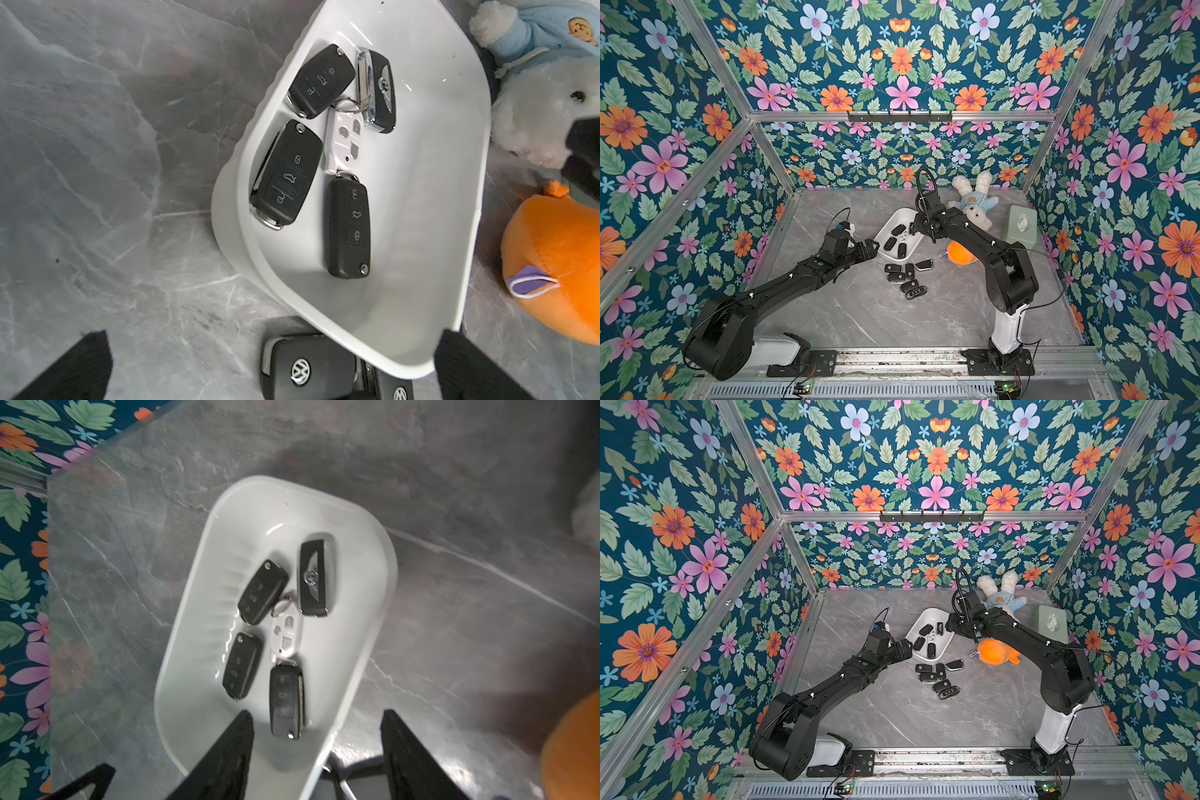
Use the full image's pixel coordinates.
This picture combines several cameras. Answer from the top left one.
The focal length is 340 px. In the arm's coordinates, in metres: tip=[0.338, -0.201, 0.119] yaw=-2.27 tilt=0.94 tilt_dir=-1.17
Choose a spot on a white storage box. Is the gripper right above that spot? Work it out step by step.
White storage box: at (431, 176)
Where the gripper would land: (173, 317)
Gap right in the picture ≈ 0.182 m
Gap up in the picture ≈ 0.091 m
Picture right, in the arm's axes = (cos(yaw), sin(yaw)) = (cos(-2.27), sin(-2.27)) = (-0.644, -0.765)
Picture up, in the arm's axes = (-sin(yaw), cos(yaw)) = (0.765, -0.644)
Move = gap right · picture right + gap up · picture up = 0.182 · (-0.644, -0.765) + 0.091 · (0.765, -0.644) = (-0.048, -0.198) m
Target = tip + move = (0.338, -0.201) + (-0.048, -0.198) = (0.290, -0.399) m
Length of the move = √((-0.048)² + (-0.198)²) = 0.204 m
Lined up (within 0.02 m)? 0.204 ≥ 0.02, so no
